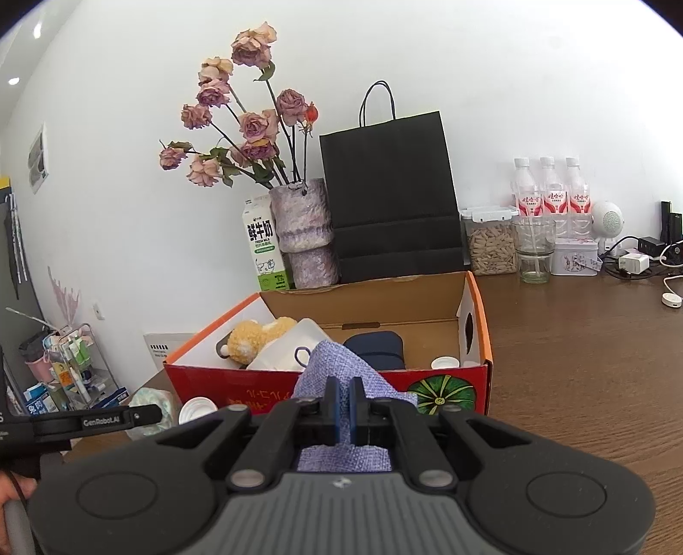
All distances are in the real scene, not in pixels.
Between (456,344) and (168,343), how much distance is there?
115.3 cm

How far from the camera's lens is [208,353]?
37.3 cm

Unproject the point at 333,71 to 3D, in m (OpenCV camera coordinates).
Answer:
(-0.020, -0.497, 0.652)

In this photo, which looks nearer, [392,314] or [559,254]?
[392,314]

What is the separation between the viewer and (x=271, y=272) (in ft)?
2.499

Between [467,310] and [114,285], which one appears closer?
[467,310]

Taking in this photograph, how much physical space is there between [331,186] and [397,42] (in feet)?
1.291

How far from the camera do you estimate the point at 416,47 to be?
1.892 feet

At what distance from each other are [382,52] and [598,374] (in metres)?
0.739

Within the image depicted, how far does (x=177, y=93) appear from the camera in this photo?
2.588 ft

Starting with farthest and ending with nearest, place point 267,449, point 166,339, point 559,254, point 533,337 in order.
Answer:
point 166,339 > point 559,254 > point 533,337 > point 267,449

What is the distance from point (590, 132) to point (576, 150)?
0.065 metres

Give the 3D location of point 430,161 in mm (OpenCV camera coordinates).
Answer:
(164, -218, 554)

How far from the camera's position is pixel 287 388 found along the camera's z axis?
25.8 cm

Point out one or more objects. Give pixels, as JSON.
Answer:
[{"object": "purple woven pouch", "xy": [338, 377]}]

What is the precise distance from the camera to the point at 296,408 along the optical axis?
0.291 feet

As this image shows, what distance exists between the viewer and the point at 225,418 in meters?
0.077

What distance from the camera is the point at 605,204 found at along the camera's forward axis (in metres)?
0.504
